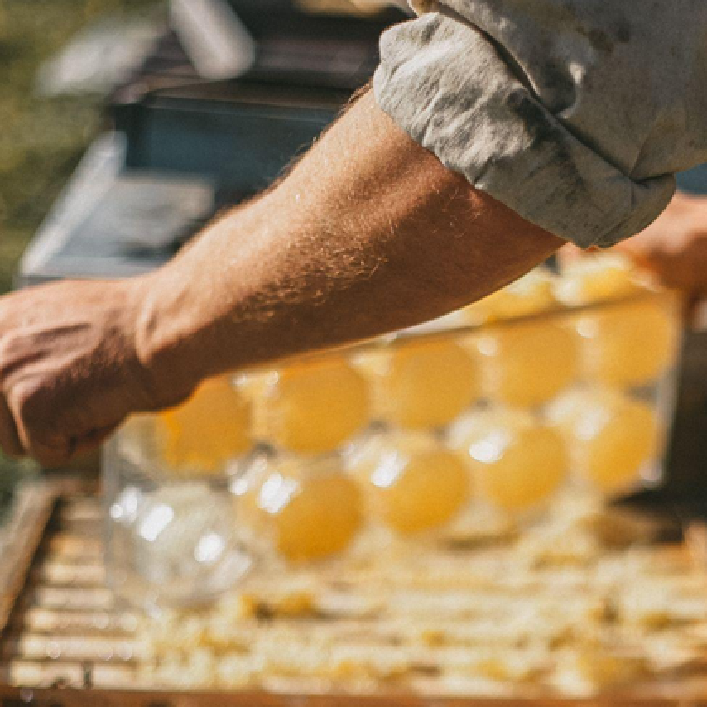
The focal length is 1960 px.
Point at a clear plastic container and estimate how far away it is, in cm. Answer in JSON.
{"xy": [401, 434], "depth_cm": 126.1}
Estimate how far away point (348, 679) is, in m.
1.120
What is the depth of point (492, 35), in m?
0.754
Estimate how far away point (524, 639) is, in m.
1.177
